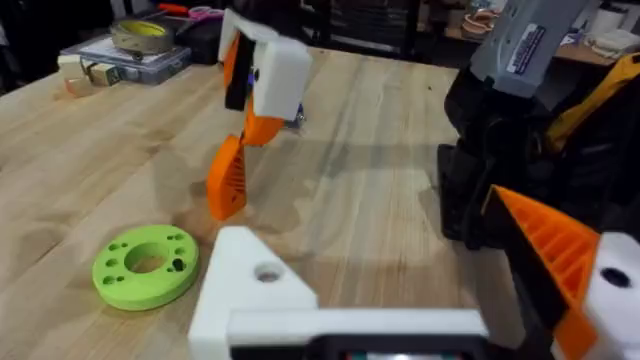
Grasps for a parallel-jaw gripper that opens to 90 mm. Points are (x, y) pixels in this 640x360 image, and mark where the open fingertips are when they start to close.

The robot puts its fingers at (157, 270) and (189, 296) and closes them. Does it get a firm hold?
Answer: Yes

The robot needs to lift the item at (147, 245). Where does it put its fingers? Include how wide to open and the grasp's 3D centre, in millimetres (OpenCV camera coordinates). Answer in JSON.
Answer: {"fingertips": [[89, 307], [146, 268]], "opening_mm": 53, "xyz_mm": [-174, 91, 321]}

